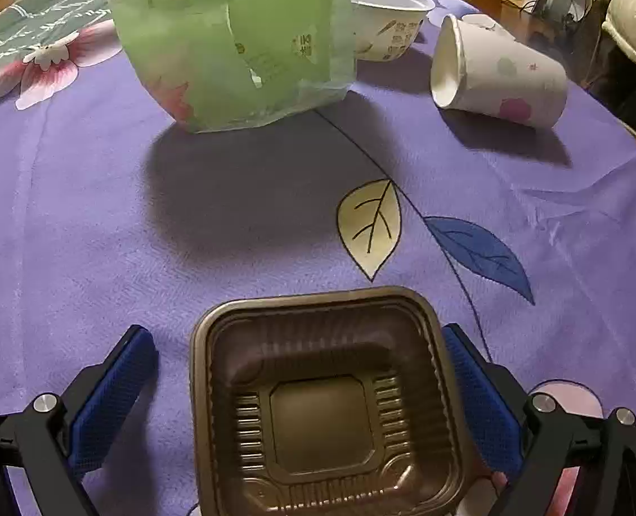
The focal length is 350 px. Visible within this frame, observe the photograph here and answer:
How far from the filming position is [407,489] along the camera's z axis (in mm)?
88

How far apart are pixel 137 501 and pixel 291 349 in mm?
78

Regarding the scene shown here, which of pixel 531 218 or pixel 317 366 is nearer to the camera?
pixel 317 366

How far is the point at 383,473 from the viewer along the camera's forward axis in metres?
0.094

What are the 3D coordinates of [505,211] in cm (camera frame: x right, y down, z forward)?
(9.9, -2.3, 16.1)

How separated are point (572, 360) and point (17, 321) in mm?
250

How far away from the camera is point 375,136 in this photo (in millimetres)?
183

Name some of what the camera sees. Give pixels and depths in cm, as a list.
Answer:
- brown plastic tray [326,418]: 10.5 cm
- purple cloth [68,231]: 13.7 cm

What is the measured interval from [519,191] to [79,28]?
1268 millimetres

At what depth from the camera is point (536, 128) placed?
0.207 metres

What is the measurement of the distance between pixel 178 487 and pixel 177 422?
2.4 centimetres

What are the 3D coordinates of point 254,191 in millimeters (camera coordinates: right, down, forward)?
(-29, -31, 156)

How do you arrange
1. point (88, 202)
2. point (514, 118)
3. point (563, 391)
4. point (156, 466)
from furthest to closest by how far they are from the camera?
point (514, 118), point (88, 202), point (563, 391), point (156, 466)

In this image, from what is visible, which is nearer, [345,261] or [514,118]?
[345,261]

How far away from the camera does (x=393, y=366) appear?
113mm

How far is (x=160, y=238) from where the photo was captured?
0.140 meters

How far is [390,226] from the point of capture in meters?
0.151

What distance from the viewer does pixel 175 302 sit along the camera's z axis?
12.4 cm
